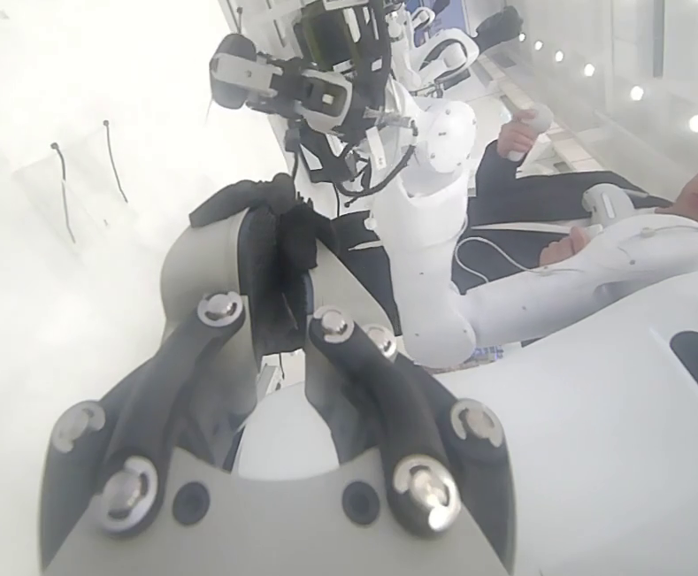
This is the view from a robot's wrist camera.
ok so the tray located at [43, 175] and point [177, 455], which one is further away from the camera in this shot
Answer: tray located at [43, 175]
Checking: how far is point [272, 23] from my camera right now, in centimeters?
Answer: 251.4
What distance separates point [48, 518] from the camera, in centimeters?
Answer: 6.1
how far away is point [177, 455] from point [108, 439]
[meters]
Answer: 0.014
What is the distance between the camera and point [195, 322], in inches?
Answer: 3.5
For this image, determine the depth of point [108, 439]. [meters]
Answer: 0.070
